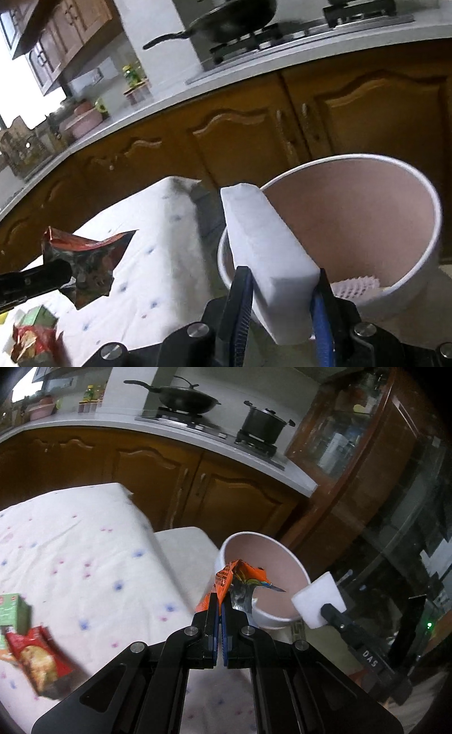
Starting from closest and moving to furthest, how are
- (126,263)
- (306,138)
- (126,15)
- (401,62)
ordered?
(126,263) → (401,62) → (306,138) → (126,15)

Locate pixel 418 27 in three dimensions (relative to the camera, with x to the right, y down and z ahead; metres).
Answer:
(0.355, -0.316, 0.410)

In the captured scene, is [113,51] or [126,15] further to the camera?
[113,51]

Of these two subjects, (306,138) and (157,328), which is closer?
(157,328)

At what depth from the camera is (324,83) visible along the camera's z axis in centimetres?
62.3

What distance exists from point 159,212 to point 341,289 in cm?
29.0

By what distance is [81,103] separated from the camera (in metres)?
2.07

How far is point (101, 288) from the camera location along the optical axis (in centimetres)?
18.9

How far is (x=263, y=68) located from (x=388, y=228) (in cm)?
50.4

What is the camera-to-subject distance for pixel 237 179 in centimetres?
96.3

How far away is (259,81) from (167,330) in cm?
62.6

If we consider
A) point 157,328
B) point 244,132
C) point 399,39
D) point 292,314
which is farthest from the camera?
point 244,132

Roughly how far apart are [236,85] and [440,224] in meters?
0.67

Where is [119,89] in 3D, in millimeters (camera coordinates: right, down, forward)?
(-688, -587, 1679)

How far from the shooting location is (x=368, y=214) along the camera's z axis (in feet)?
1.03

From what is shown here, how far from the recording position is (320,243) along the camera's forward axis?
0.36 metres

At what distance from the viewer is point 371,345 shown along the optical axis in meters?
0.06

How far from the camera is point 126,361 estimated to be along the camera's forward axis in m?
0.07

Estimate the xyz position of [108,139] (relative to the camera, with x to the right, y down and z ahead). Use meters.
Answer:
(-0.544, -0.205, 1.233)

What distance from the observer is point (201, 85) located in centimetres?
79.2

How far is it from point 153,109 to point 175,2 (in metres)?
0.49

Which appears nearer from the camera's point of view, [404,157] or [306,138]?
[404,157]

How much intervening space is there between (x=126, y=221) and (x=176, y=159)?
0.60 metres
